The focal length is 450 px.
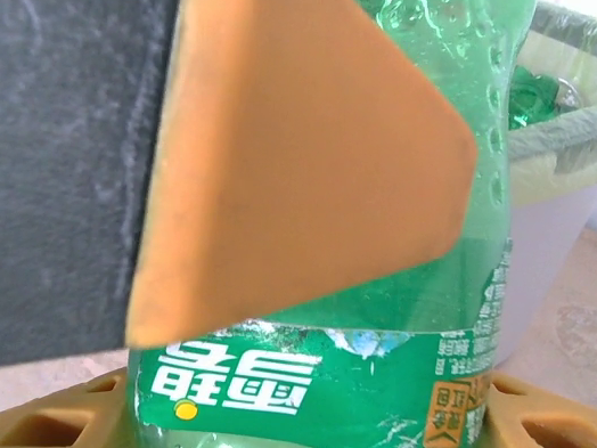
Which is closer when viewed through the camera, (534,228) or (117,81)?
(117,81)

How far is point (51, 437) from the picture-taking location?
2.65 inches

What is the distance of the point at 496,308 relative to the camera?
2.46 inches

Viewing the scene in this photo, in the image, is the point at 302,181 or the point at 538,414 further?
the point at 538,414

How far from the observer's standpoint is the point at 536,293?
1.139 ft

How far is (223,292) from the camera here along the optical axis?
0.124 feet

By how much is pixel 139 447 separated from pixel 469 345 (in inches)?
1.88

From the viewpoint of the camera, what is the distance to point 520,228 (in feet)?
0.847

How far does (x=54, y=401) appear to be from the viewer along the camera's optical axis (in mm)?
70

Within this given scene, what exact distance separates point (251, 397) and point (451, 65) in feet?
0.170

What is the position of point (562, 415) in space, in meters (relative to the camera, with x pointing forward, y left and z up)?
(0.065, -0.039, -0.028)

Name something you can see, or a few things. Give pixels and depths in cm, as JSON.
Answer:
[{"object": "green bag", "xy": [591, 129], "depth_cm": 20.5}]

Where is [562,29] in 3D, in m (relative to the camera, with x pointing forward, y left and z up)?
(0.323, -0.192, 0.142)

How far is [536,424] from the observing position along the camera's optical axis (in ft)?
0.214

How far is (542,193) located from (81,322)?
219 mm

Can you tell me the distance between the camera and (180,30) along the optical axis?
0.034 meters

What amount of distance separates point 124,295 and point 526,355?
1.640 feet

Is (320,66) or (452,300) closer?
(320,66)
